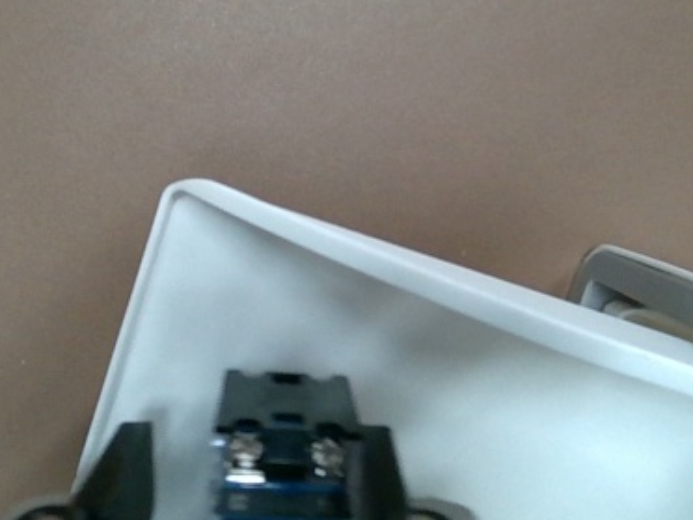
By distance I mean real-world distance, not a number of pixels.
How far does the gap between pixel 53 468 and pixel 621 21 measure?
254mm

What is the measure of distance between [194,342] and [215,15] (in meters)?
0.119

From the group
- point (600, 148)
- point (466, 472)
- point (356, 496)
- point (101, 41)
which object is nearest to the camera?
point (356, 496)

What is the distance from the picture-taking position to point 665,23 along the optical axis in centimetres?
24.7

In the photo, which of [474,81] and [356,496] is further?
[474,81]

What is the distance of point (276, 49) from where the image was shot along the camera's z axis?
0.774ft

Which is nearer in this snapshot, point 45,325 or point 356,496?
point 356,496

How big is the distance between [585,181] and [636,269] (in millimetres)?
45

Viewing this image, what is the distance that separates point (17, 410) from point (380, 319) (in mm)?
152

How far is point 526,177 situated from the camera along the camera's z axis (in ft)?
0.832

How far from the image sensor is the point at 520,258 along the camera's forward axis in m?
0.260

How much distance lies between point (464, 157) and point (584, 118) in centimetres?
4.4

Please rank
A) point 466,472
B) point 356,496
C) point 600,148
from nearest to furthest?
point 356,496 → point 466,472 → point 600,148

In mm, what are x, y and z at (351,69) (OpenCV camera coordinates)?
(1, -64, 240)

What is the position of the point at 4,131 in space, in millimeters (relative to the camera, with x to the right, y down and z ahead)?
(-115, -43, 233)

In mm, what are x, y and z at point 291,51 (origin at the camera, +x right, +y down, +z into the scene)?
(-18, -70, 237)

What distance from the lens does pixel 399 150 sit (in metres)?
0.247

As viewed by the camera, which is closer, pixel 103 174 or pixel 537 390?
pixel 537 390

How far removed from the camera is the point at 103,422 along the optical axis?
0.167m

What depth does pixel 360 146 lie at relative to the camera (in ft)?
0.806

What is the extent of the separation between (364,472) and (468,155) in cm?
13.9

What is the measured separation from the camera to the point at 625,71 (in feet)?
0.817

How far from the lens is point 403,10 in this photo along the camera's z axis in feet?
0.779
